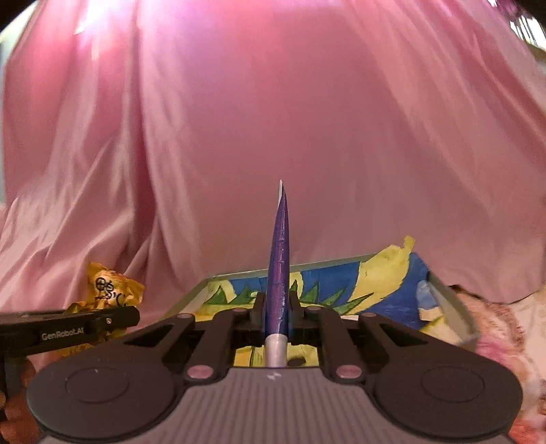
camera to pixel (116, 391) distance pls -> From the lens, pixel (116, 391) is about 4 cm away.
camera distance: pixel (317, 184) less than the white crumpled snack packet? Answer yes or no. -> I can't find the white crumpled snack packet in this picture.
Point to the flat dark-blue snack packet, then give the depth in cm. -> (278, 260), 13 cm
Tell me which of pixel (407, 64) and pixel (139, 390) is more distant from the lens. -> Comparing pixel (139, 390) and pixel (407, 64), the more distant object is pixel (407, 64).
